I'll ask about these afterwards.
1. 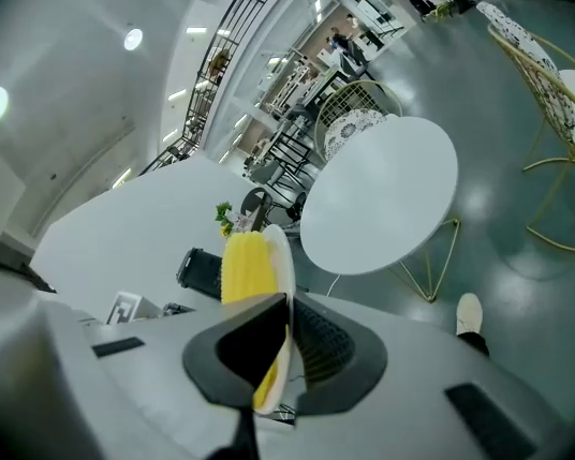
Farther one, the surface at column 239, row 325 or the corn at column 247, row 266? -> the corn at column 247, row 266
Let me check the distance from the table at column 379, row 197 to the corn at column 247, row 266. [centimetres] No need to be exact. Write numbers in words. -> thirty-three centimetres
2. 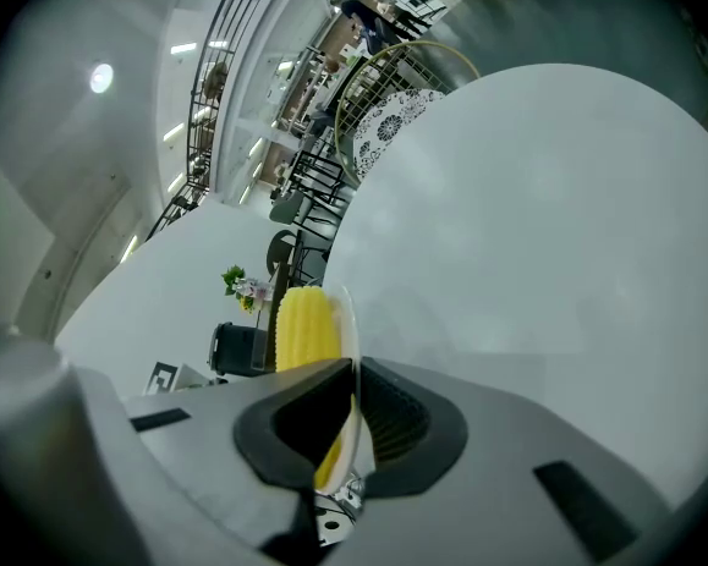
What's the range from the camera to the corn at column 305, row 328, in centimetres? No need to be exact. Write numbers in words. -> fourteen centimetres
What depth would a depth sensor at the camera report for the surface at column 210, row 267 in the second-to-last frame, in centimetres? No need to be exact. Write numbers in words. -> two hundred fourteen centimetres
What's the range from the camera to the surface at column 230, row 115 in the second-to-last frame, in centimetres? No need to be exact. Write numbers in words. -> four hundred twenty centimetres
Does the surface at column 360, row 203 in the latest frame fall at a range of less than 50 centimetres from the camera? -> yes
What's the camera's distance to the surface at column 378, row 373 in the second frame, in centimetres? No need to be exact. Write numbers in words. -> nine centimetres
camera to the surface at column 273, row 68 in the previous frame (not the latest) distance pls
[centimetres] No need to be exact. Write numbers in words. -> three hundred thirty-six centimetres
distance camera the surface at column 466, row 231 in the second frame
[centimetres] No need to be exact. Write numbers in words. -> fourteen centimetres
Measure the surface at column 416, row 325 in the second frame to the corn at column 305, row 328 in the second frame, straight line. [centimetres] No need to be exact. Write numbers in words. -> ten centimetres
